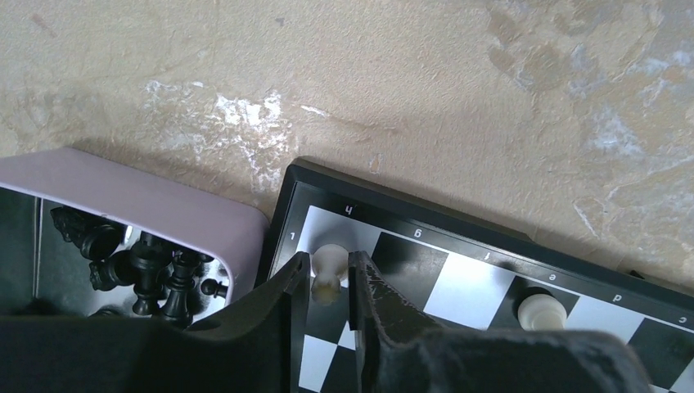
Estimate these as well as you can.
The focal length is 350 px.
The cream-white pawn at (328,259) — depth?
(A) 7.3 centimetres
(B) 14.8 centimetres
(B)

Which way is the cream-white pawn at (328,259) from the fingertips, left or right, and how far?
Left by 0.2 centimetres

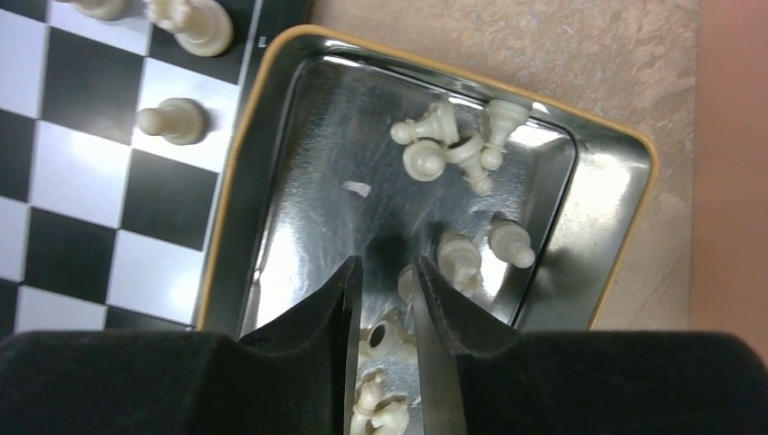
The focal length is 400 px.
The white pawn at (174,121) — depth?
(A) 20.1 centimetres
(B) 12.6 centimetres
(B)

Which way is the cream-white pawn at (507,236) from the fingertips, left or right, and how far?
(A) right by 4.8 centimetres
(B) left by 4.8 centimetres
(A)

